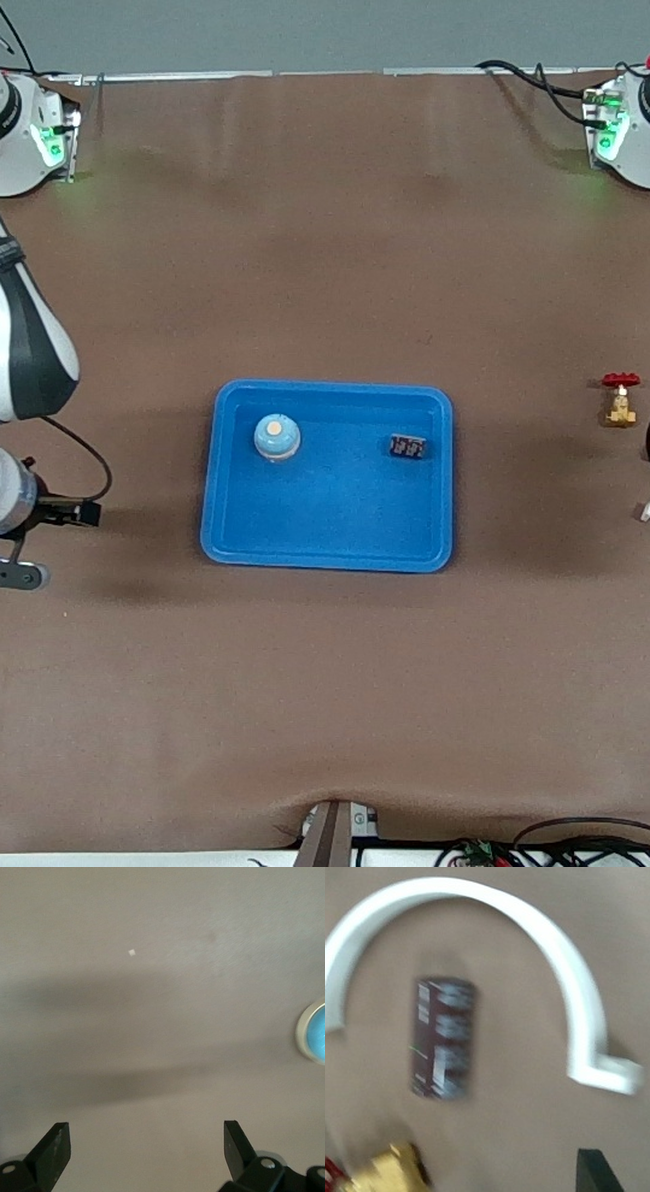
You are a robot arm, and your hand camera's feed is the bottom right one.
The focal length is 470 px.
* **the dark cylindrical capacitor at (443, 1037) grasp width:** 3.3 centimetres
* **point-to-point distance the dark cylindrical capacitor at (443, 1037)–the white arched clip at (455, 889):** 7.4 centimetres
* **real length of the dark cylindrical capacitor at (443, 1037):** 6.4 centimetres
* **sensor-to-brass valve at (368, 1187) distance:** 26.7 centimetres
